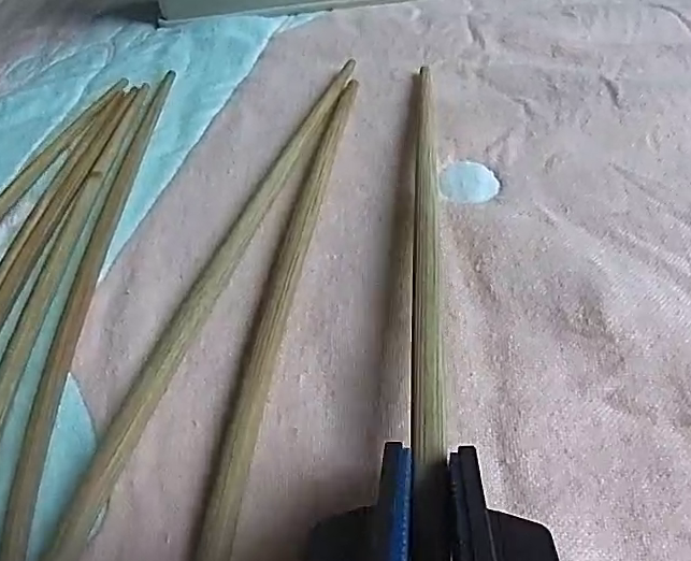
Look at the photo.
[request] how far between the spot at <637, 126> and the spot at <618, 52>
Answer in centimeters. Answer in JSON.
[reply] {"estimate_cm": 5.3}
[request] I'm checking: the spot at <672, 511> further than 5 cm from the camera? Answer in JSON.
[reply] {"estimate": true}
[request] Need to know if the spot at <265, 420> is further from the camera than the spot at <618, 52>. Answer in JSON.
[reply] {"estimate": false}
[request] Could you estimate how far the spot at <637, 126> is from the camera, in centimeters? Answer in JSON.
[reply] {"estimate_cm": 20.5}
